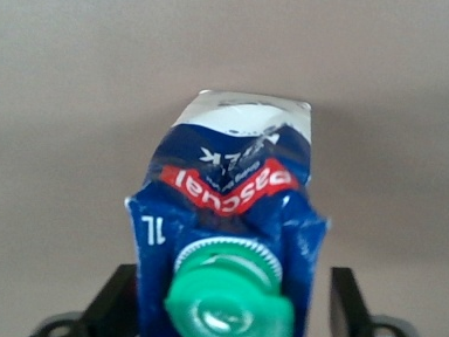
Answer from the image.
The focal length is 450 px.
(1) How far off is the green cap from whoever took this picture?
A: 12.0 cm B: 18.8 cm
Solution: A
